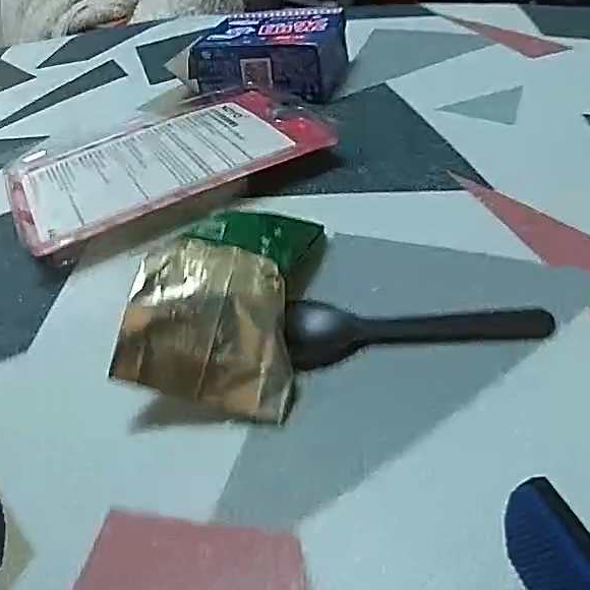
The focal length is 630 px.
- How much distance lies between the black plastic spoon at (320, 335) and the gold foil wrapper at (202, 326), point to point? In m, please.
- Looks like 0.039 m.
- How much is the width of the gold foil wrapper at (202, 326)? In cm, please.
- The gold foil wrapper at (202, 326): about 5.1 cm.
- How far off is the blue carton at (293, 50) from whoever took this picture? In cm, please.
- Somewhere near 34.6 cm.
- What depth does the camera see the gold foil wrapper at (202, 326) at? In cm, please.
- The gold foil wrapper at (202, 326) sits about 19.2 cm away.
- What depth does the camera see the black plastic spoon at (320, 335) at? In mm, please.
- Looks like 204 mm.
